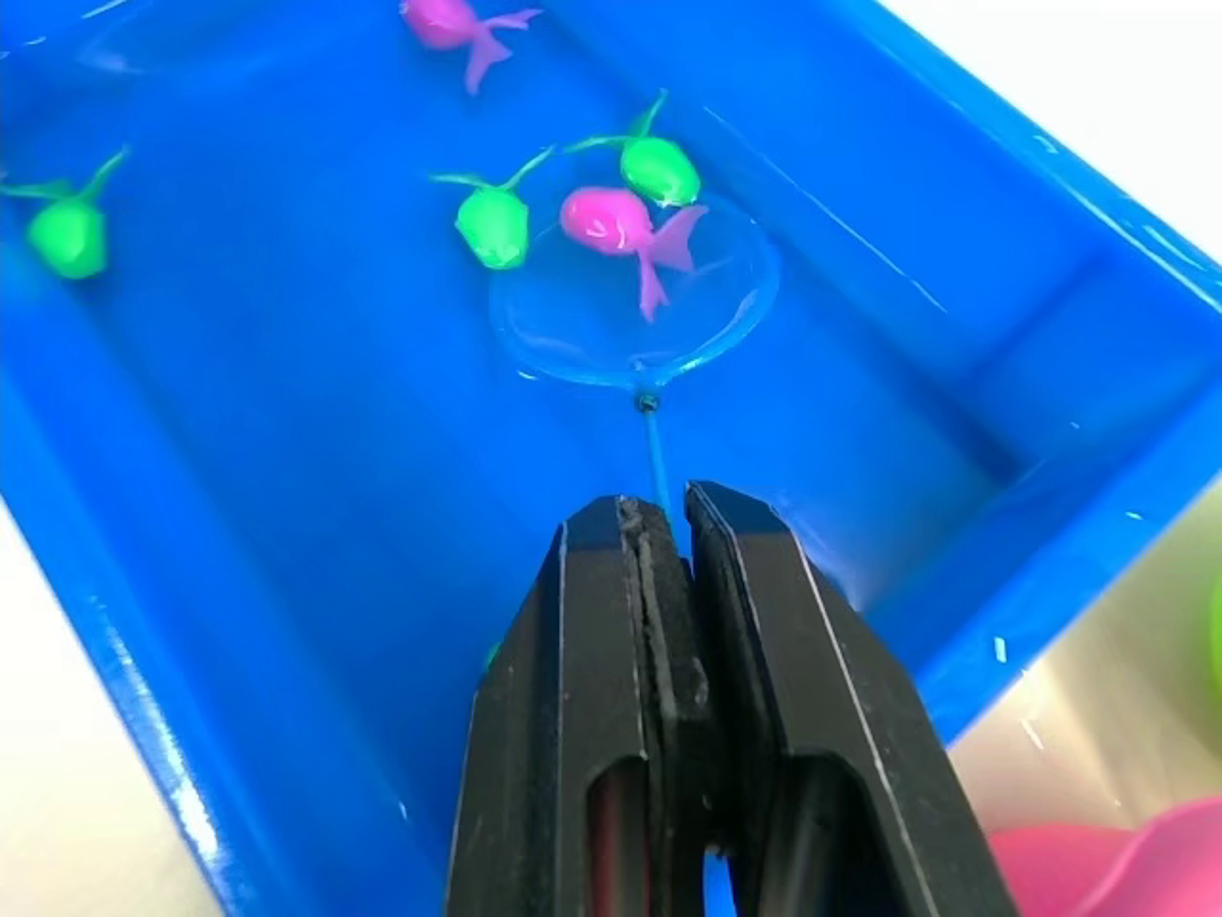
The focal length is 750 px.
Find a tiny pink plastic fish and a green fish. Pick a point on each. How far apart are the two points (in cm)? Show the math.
Tiny pink plastic fish: at (608, 220), depth ≈ 19.3 cm
Green fish: at (65, 234), depth ≈ 18.9 cm
Offset in the image plane ≈ 13.9 cm
Depth offset = 19.3 − 18.9 = 0.4 cm
Total distance = √(offset in the image plane² + depth offset²) = √(13.9² + 0.4²) = 13.9 cm
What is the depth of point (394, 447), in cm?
18.6
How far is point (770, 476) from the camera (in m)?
0.18
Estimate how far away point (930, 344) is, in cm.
19.2
